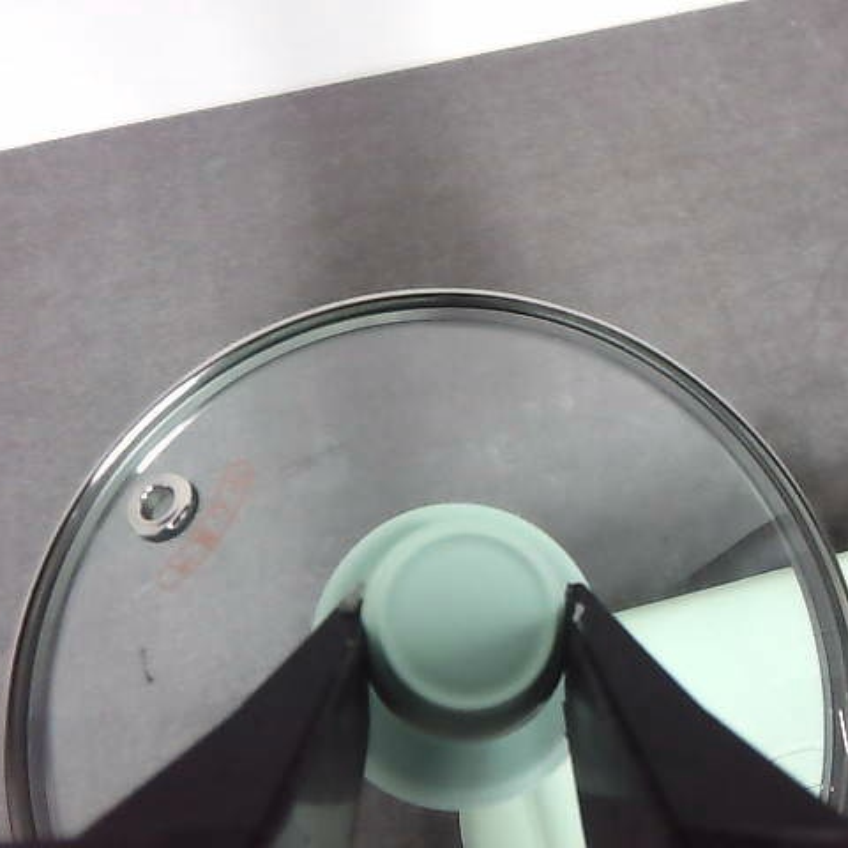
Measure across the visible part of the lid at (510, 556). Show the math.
Physical size ≈ 15.0 cm
Edge pixels: (43, 567), (829, 549)
Apparent size = √((829 − 43)² + (567 − 549)²) = 786 px
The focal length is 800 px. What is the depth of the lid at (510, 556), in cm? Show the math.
Distance from the camera = focal length × physical size / apparent size = 800 × 15.0 / 786 = 15.3 cm
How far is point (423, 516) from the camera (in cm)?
12.0
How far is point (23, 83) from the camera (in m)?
0.419
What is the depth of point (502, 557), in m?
0.112
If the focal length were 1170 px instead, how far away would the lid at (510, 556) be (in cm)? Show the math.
Distance from the camera = focal length × physical size / apparent size = 1170 × 15.0 / 786 = 22.3 cm
